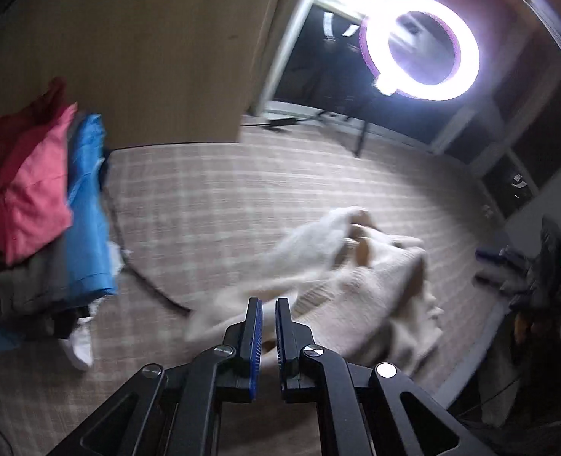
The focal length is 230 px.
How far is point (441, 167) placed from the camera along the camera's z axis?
0.829 m

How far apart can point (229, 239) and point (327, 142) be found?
1.210 feet

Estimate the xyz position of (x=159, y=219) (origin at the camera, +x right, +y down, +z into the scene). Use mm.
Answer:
(-165, -14, 288)

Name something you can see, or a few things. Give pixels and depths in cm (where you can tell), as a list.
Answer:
- lit ring lamp (422, 46)
- cream ribbed sweater (354, 290): 20.2 cm
- wooden cabinet (141, 61): 23.2 cm
- plaid bed cover (205, 198): 33.5 cm

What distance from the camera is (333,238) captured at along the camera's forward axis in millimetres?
237

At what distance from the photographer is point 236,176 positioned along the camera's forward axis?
38.0 cm

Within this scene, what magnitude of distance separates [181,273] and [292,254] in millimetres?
140

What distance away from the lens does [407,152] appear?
2.397 ft

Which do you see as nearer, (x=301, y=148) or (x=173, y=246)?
(x=173, y=246)

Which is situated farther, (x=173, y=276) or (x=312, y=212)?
(x=312, y=212)

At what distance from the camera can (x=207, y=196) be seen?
1.113 ft

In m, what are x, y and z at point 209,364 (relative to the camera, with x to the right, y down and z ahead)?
(-0.021, 0.040, 0.059)

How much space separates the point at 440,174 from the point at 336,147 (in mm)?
570

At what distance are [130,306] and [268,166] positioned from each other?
321 millimetres

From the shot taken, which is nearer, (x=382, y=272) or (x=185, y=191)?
(x=382, y=272)

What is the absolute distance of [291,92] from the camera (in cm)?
50.9

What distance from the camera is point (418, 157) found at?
751 mm

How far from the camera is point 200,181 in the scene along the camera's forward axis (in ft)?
1.147
